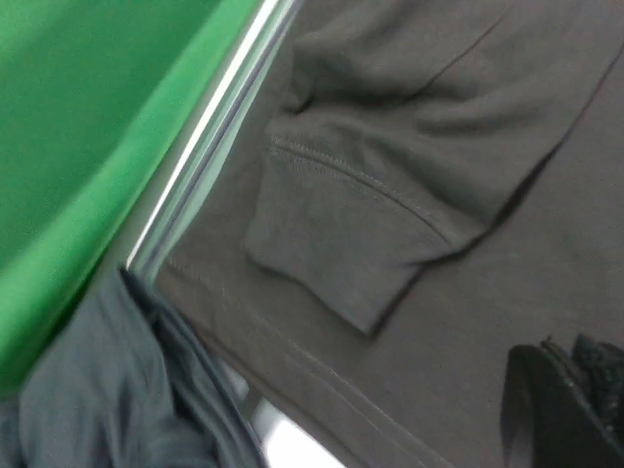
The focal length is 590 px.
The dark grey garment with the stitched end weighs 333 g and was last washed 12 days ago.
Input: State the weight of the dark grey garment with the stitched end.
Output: The dark grey garment weighs 333 g.
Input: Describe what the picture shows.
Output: The picture shows a dark grey garment with a stitched, cuff-like end lying on more dark fabric, with bright green material at the upper left, a shiny strip beside it and blurry dark shapes in the lower corners.
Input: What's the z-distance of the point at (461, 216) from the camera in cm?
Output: approximately 22.6 cm
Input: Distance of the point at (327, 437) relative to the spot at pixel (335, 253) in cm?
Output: approximately 7.7 cm
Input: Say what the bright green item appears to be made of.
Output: It appears to be made of smooth fabric.
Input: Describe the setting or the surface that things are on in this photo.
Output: It is a close-up of garments bunched and laid over one another, with a shiny strip running along one side.
